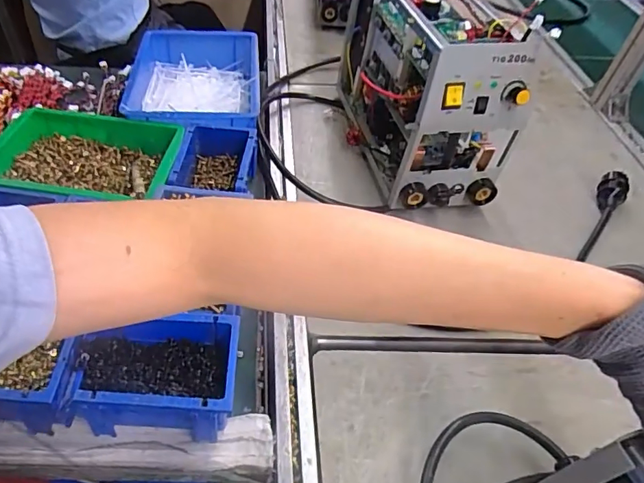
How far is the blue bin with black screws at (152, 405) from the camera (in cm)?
45.9
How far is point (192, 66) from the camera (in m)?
0.776
